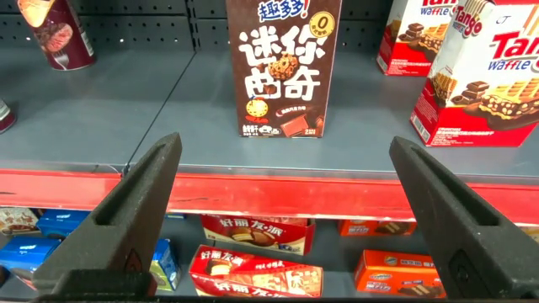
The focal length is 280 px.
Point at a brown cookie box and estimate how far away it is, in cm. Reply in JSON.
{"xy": [282, 67], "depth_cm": 21.8}
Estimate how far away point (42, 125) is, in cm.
30.1
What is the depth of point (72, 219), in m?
0.530
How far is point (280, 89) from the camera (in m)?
0.232
